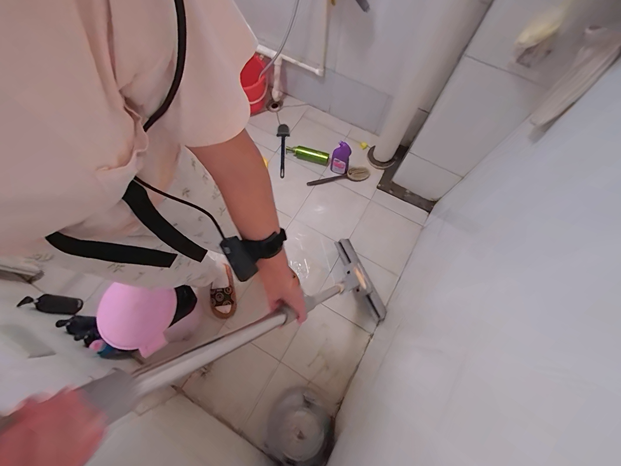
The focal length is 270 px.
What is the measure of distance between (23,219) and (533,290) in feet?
4.353

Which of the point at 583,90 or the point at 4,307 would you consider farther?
the point at 4,307

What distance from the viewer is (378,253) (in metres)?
1.337

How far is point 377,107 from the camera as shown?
137.3cm

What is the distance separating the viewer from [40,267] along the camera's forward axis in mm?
1258

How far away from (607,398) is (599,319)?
0.752 feet

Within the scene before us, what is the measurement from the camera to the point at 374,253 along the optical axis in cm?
134.3

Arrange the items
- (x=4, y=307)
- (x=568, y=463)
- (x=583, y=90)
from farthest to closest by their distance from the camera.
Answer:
(x=4, y=307), (x=568, y=463), (x=583, y=90)

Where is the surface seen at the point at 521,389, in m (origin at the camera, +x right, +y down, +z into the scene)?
(0.744, 0.550, 0.934)

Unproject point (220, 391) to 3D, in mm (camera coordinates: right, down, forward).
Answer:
(-373, 660, 1102)

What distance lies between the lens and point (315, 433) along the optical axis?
90.1cm

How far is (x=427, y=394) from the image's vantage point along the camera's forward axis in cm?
104.6

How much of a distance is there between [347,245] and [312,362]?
0.550m

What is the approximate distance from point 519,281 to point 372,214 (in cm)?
66.5

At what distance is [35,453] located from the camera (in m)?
0.150

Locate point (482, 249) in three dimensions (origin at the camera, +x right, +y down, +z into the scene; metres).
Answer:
(0.746, 0.073, 1.149)

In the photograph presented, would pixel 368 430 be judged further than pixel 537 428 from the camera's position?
Yes

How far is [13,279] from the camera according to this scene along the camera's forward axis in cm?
124.3

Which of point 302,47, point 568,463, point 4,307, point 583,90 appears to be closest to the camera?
point 583,90

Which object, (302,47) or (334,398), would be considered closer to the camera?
(334,398)

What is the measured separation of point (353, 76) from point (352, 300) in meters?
1.069

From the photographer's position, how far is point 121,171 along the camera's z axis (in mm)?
236

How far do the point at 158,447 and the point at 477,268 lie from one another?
51.12 inches
